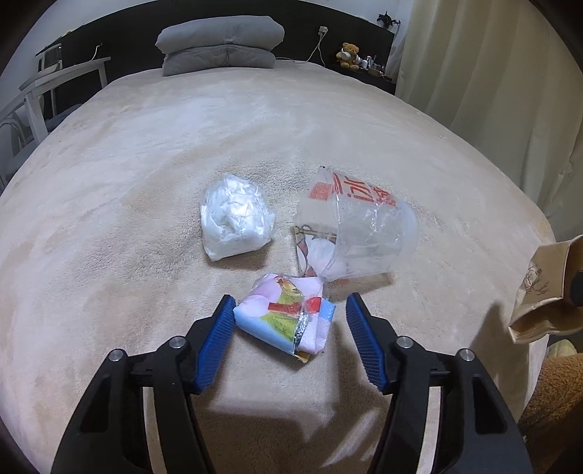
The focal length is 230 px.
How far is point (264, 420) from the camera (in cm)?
9.1
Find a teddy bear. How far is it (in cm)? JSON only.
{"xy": [348, 55], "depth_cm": 131.1}
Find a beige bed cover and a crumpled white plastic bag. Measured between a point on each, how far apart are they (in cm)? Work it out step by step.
Beige bed cover: pixel (255, 128), depth ≈ 28.6 cm
Crumpled white plastic bag: pixel (235, 222), depth ≈ 13.2 cm
Offset across the image ≈ 15.1 cm
Depth offset = 28.6 − 13.2 = 15.4 cm
Straight-line distance = √(offset across the image² + depth offset²) = √(15.1² + 15.4²) = 21.6 cm
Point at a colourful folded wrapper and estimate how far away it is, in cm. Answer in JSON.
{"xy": [284, 317], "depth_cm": 10.8}
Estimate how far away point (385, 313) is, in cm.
14.1
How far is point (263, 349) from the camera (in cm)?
11.8
